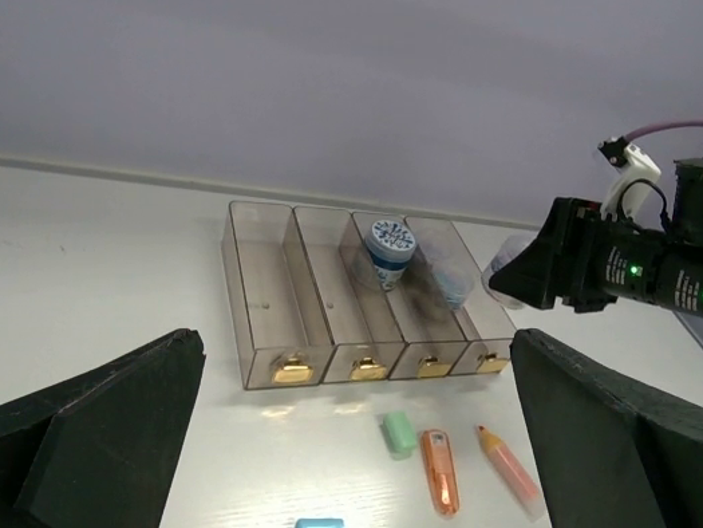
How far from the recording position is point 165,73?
0.652 meters

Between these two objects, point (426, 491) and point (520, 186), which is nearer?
point (426, 491)

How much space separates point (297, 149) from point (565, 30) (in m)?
0.407

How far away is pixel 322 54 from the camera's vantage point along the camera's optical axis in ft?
2.210

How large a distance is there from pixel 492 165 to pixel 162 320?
0.569 metres

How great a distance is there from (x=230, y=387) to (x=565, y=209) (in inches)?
13.66

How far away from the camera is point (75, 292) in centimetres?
53.5

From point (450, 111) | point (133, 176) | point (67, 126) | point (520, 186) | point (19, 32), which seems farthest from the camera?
point (520, 186)

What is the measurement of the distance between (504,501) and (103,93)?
649mm

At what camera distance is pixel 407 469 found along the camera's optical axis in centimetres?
49.7

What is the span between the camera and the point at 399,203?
2.843ft

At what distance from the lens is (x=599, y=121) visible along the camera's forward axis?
2.736 feet

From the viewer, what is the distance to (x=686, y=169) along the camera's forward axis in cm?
35.9

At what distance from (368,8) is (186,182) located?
0.335 meters

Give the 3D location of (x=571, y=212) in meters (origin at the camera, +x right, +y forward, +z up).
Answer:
(0.183, 0.428, 0.043)

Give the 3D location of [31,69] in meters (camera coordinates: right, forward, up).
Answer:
(-0.366, 0.619, 0.223)

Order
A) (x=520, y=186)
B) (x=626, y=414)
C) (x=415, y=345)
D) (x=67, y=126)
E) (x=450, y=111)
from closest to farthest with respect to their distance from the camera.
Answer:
(x=626, y=414)
(x=415, y=345)
(x=67, y=126)
(x=450, y=111)
(x=520, y=186)

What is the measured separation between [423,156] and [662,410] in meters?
0.757

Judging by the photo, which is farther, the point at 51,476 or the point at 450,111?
the point at 450,111

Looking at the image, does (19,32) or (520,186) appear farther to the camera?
(520,186)

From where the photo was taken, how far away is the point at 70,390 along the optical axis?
0.325 ft

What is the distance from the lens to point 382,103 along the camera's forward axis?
739 mm

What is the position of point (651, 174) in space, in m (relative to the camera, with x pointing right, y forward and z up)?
(0.253, 0.430, 0.075)
